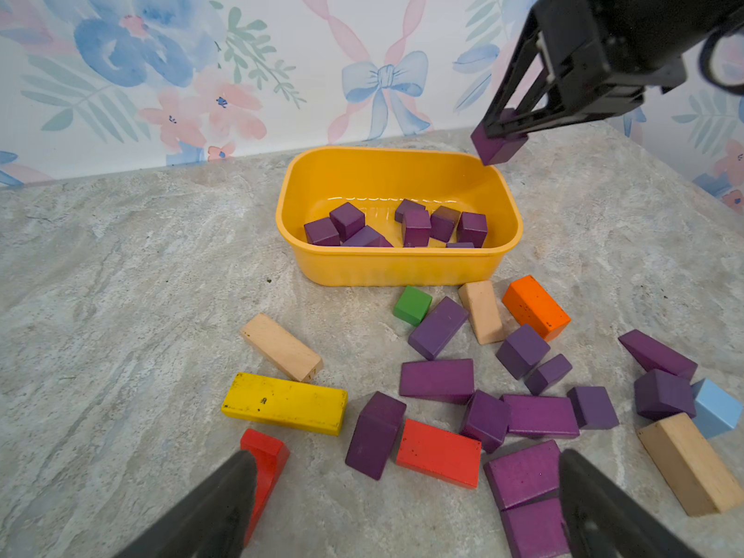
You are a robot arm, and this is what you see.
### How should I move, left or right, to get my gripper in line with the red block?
Right

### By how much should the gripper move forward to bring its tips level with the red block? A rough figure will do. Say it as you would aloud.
Nine centimetres

